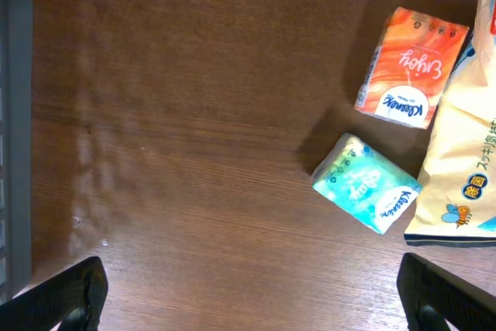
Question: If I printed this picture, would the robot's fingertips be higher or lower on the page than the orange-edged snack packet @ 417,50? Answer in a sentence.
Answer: In the picture, the robot's fingertips appear lower than the orange-edged snack packet @ 417,50.

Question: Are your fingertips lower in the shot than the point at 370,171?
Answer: Yes.

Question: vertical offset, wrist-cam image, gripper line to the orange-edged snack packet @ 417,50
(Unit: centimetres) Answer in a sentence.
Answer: Go 5.4 cm up.

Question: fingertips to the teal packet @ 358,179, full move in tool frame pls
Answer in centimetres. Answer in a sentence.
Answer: Measured from the fingertips in the tool frame, the teal packet @ 358,179 lies 8.3 cm to the right, 4.1 cm down and 13.7 cm forward.

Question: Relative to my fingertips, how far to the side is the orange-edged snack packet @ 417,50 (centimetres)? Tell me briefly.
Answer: Looks like 11.6 cm to the right.

